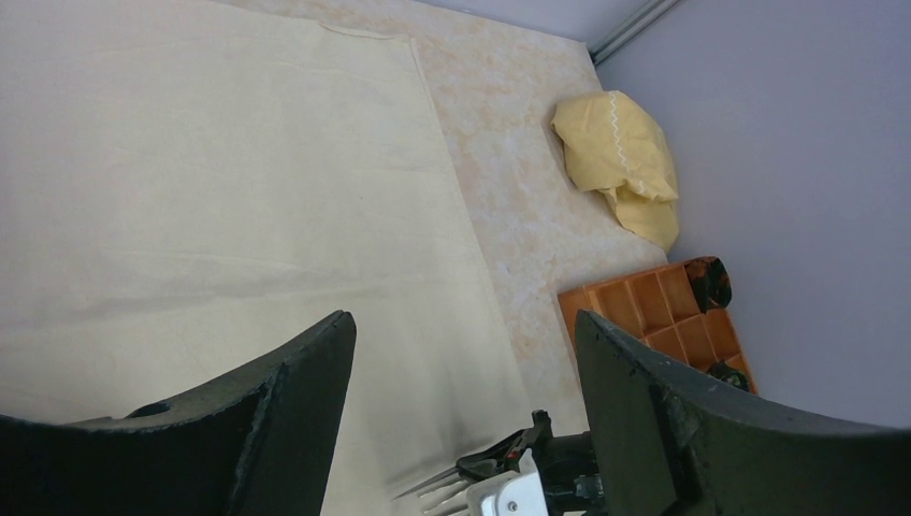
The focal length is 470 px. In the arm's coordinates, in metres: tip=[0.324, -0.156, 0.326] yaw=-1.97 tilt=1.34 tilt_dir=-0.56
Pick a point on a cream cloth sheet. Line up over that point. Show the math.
Cream cloth sheet: at (232, 203)
Where the gripper would land: (260, 407)
Gap right in the image ~ -0.056 m
Gap up in the image ~ 0.173 m
Image right, in the arm's axes = (cos(yaw), sin(yaw)) = (cos(-1.97), sin(-1.97)) = (-0.389, -0.921)
Image up, in the arm's axes = (-sin(yaw), cos(yaw)) = (0.921, -0.389)
Move = gap right * image right + gap up * image up = -0.056 * (-0.389, -0.921) + 0.173 * (0.921, -0.389) = (0.181, -0.016) m
Target = tip + move = (0.324, -0.156) + (0.181, -0.016) = (0.505, -0.172) m
Distance to move = sqrt(0.181**2 + (-0.016)**2) = 0.182 m
Lined up already (within 0.02 m)? 0.182 >= 0.02, so no
